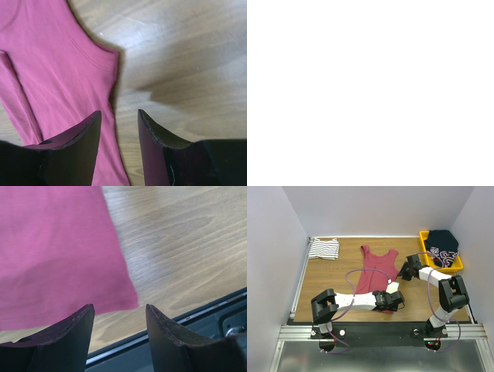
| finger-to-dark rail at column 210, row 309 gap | 16.7 centimetres. |
